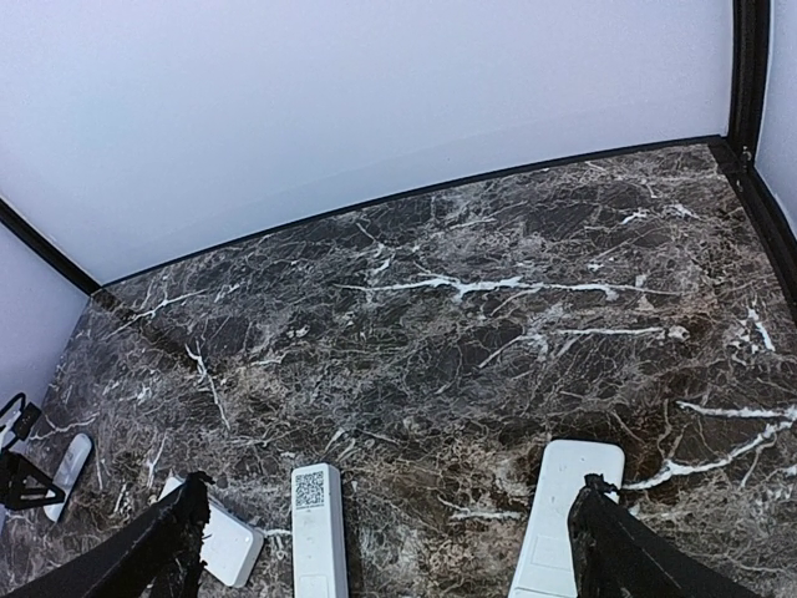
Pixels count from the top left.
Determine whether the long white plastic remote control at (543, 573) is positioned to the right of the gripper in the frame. Yes.
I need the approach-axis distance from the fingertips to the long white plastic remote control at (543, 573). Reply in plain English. Depth-wise, along the approach, the long white plastic remote control at (543, 573) lies in front of the fingers by 5.5 centimeters.
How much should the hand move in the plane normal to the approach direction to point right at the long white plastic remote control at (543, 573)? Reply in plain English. To center the long white plastic remote control at (543, 573) on the tool axis, the gripper moves 9.3 centimeters right and 14.9 centimeters down.
